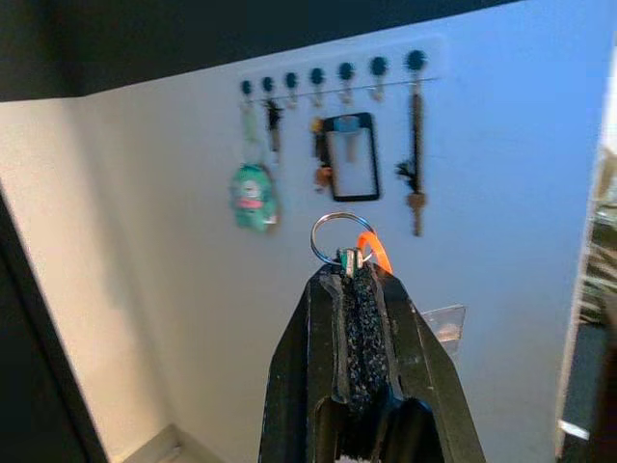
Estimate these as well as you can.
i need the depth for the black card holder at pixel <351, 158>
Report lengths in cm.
About 46.8 centimetres.
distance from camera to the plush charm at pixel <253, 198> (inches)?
I'd estimate 22.8 inches.
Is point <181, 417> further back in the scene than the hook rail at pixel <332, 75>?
Yes.
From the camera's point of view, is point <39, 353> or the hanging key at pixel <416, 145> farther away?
That would be point <39, 353>.
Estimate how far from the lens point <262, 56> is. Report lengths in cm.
52.4 centimetres from the camera.
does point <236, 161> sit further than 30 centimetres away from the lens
Yes.
